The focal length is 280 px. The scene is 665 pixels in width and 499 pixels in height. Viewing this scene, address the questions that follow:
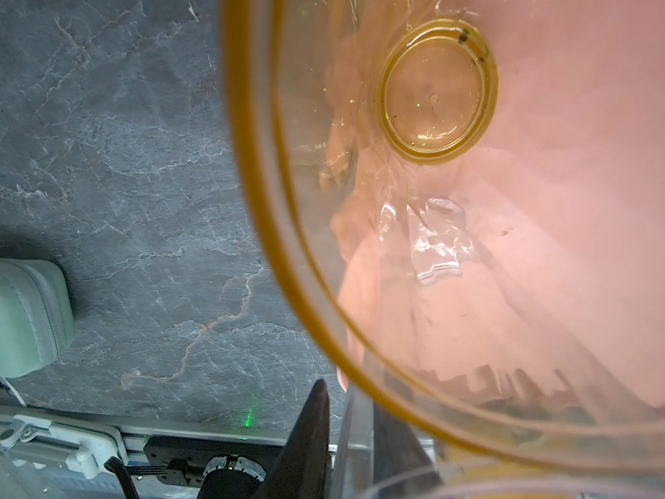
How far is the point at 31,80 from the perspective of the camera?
6.68 inches

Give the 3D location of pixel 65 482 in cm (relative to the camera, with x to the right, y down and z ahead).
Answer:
(-33.2, 27.2, 38.5)

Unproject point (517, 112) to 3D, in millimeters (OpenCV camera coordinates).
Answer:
(97, -67, 136)

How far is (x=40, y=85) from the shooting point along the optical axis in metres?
0.170

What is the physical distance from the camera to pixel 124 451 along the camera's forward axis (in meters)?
0.336

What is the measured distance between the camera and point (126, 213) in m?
0.201

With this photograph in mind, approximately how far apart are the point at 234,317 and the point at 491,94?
8.80 inches

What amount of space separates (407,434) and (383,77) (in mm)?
143

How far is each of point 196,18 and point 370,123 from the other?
10.2cm

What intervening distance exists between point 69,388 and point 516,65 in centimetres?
44.8

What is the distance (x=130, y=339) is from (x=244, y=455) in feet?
0.520

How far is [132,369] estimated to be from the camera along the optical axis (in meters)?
0.277

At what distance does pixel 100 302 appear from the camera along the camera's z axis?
243 millimetres

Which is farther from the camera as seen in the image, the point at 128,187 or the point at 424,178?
the point at 128,187

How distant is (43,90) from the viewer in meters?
0.171

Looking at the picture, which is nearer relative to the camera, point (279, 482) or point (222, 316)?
point (279, 482)

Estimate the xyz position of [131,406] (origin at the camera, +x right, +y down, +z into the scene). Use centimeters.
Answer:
(-20.2, 14.8, 30.4)

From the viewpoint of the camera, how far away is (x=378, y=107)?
0.144m

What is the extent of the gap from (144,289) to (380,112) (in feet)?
0.708

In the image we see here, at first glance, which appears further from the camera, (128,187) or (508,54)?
(128,187)

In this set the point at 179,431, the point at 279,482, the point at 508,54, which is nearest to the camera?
the point at 279,482

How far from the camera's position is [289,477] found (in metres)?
0.061

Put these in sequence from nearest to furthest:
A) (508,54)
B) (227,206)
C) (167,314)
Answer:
(508,54) < (227,206) < (167,314)
